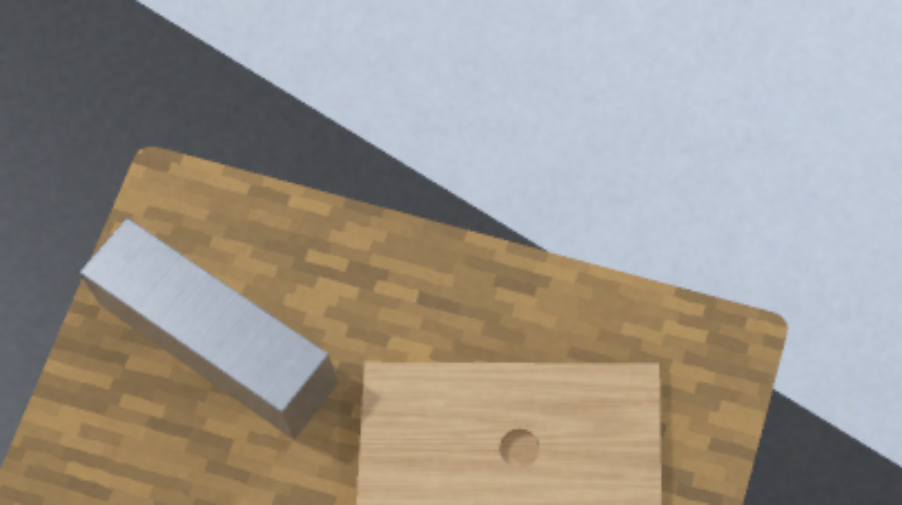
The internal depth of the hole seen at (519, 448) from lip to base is 0.8 centimetres.
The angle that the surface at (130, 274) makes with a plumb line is 90°.
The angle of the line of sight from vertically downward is 24°.
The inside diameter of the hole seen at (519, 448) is 2.5 centimetres.
